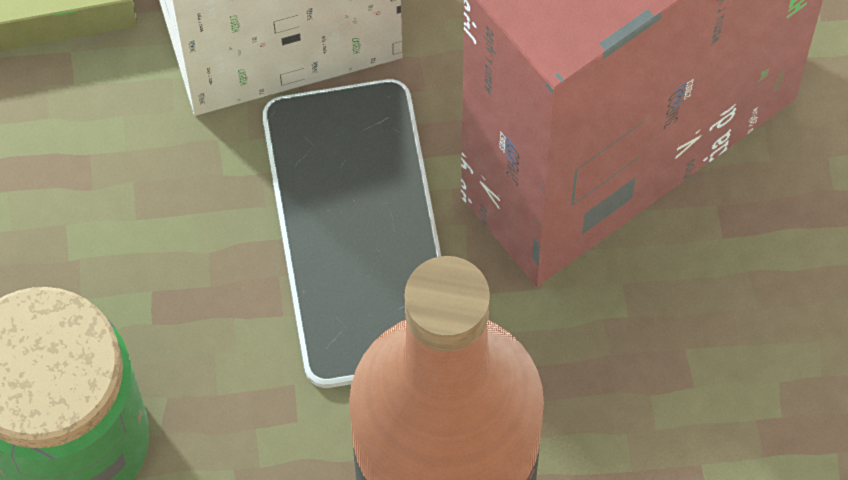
Question: So how far away from us is the phone at (348, 216) in this picture in meters?
Answer: 1.32 m.

Question: If you measured from the camera, would the spot at (193, 198) or the bottle at (446, 388) be closer?
Answer: The bottle at (446, 388).

Question: How far does the camera sit from the spot at (839, 232) in meters?
Answer: 1.32 m.

